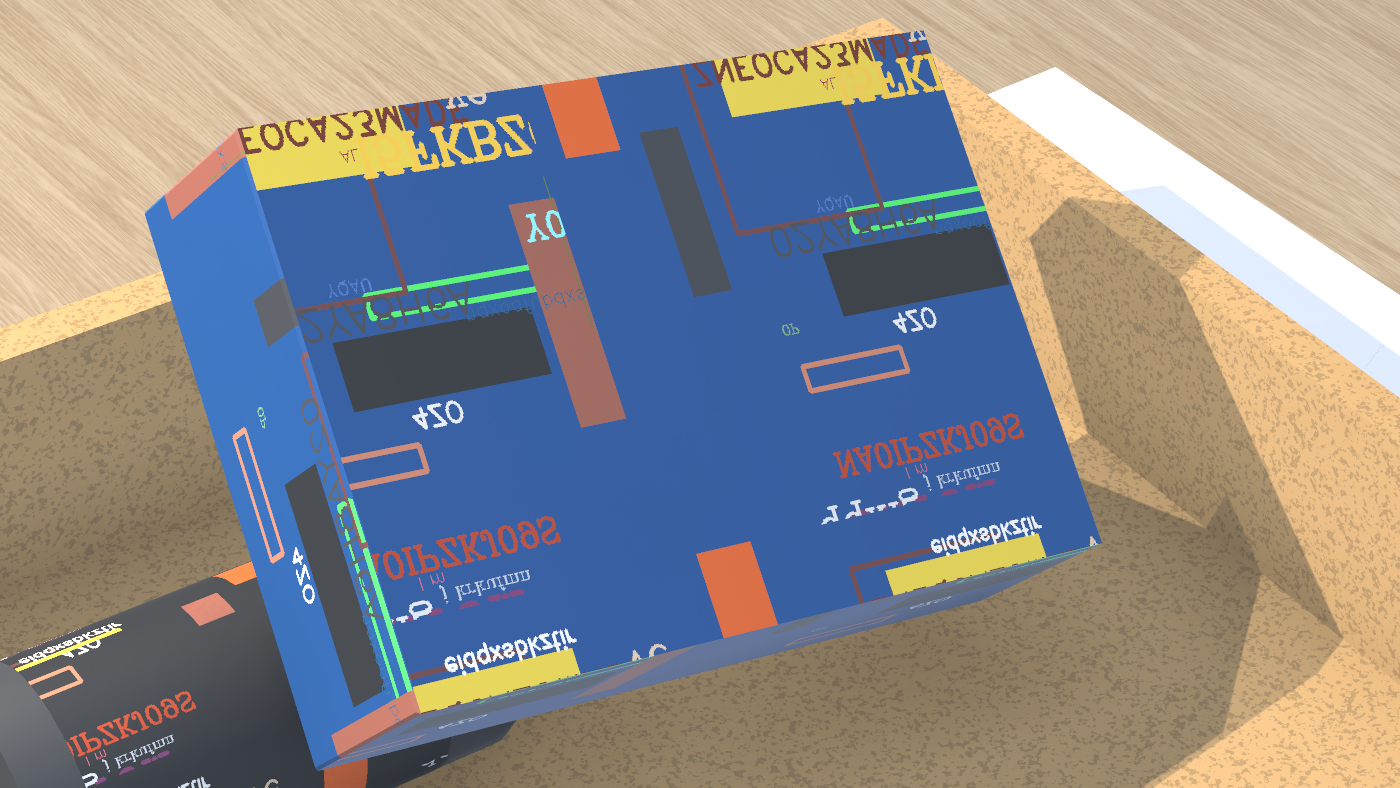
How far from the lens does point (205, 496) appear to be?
1.059 meters

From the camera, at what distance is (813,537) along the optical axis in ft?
3.046

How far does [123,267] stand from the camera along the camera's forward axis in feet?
9.081

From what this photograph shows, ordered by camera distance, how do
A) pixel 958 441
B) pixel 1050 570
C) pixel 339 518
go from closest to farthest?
pixel 339 518 < pixel 958 441 < pixel 1050 570

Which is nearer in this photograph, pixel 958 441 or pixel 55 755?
pixel 55 755

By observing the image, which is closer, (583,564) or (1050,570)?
(583,564)

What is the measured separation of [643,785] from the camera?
3.186 ft

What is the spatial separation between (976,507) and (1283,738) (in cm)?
10.7

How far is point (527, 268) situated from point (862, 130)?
0.113 m

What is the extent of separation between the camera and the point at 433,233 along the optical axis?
900 mm

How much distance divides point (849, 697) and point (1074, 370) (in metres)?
0.141

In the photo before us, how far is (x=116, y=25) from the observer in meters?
3.037

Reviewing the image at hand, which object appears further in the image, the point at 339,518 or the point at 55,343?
the point at 55,343

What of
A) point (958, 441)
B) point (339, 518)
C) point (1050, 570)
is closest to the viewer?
point (339, 518)

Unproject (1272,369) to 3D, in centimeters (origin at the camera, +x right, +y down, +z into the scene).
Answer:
(15.2, -0.6, 100.7)

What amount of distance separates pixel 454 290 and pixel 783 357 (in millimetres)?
91

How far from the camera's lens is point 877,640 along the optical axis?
101.8 centimetres

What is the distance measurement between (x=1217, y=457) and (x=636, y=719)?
17.9 centimetres

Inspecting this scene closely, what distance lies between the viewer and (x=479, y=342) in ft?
2.942

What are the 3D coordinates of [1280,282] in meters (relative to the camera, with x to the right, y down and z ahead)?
(0.177, -0.034, 1.159)

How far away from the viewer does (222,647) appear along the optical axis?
914 mm

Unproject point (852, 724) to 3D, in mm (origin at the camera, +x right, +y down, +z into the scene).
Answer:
(40, 86, 991)

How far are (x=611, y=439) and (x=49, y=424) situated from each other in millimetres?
185
